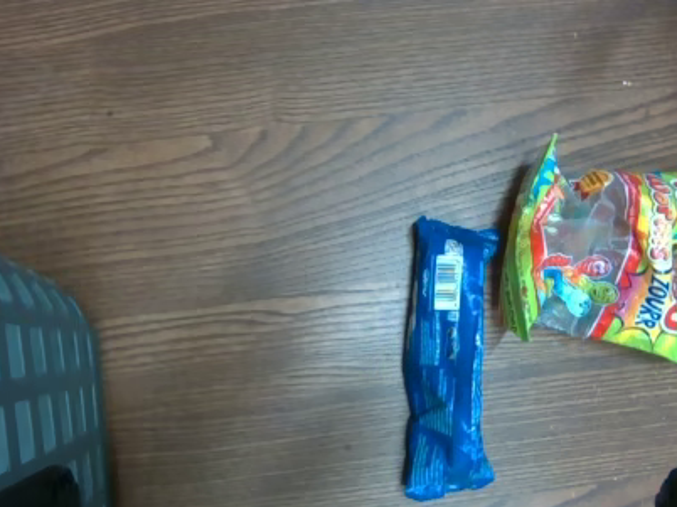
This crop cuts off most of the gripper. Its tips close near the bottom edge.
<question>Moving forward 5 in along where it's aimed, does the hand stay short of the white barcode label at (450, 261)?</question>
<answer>yes</answer>
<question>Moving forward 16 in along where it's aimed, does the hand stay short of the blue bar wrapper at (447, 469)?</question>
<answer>no</answer>
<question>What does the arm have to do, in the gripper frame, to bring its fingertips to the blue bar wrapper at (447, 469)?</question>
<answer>Using the gripper's own axes, the move from the fingertips to the blue bar wrapper at (447, 469) is 5.8 cm right, 18.9 cm down and 21.1 cm forward.</answer>
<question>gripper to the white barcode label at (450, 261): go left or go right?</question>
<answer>Right.</answer>
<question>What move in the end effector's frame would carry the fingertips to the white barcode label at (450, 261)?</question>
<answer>Shift 6.0 cm right, 6.4 cm down and 27.4 cm forward.</answer>
